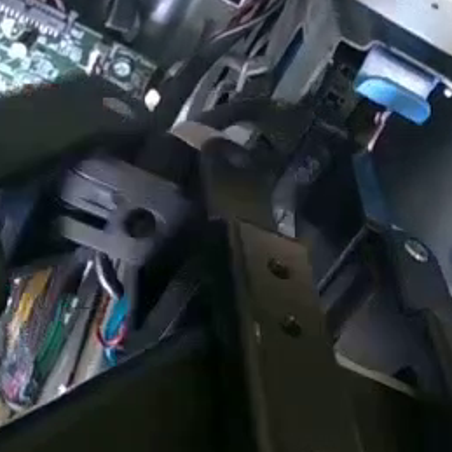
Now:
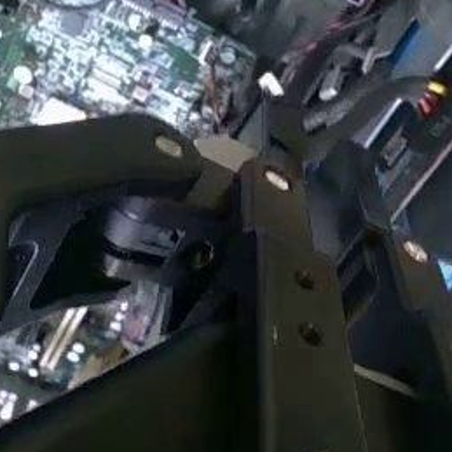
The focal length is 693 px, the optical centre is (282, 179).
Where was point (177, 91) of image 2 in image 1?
hidden
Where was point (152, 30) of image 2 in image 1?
[30, 37]
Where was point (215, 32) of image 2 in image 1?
[104, 39]
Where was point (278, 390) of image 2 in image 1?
on the gripper
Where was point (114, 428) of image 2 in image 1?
on the gripper
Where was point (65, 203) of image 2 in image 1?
on the gripper
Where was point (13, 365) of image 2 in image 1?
out of view
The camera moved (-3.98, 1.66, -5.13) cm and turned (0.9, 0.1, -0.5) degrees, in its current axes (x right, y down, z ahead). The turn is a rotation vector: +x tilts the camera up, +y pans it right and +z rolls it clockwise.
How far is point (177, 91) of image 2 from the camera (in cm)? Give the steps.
Match in image 1: hidden, so can't triangulate
Depth: about 34.8 cm
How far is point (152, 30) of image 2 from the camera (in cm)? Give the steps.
Match in image 1: (30, 37)
Lens distortion: small
With the camera's turn undone = (30, 37) rotated by (-0.9, -0.1, 0.5) degrees = (31, 46)
Parallax in x = 31 - 152 = -121 px
Pixels from centre = 31 - 282 = -251 px
Depth = (focal length * move right - pixels from centre * move ahead) / parallax = (693 * (-3.98) - (-251) * (-5.13)) / (-121) = (-2758.14 - 1287.63) / (-121) = -4045.77 / (-121) = 33.4 cm
